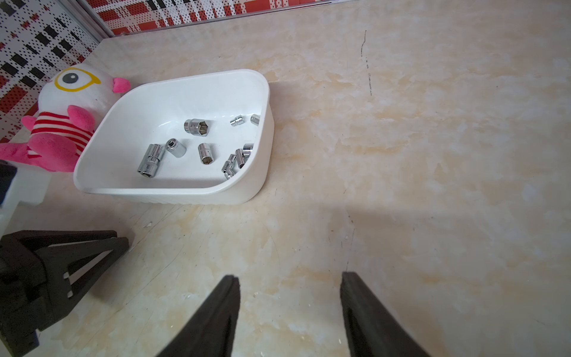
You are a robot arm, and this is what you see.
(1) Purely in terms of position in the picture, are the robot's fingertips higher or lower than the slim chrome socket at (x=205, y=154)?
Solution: lower
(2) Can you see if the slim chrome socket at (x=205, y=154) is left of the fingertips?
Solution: yes
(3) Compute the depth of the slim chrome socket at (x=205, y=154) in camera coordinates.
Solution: 11.2 inches
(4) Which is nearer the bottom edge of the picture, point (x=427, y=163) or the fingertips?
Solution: the fingertips
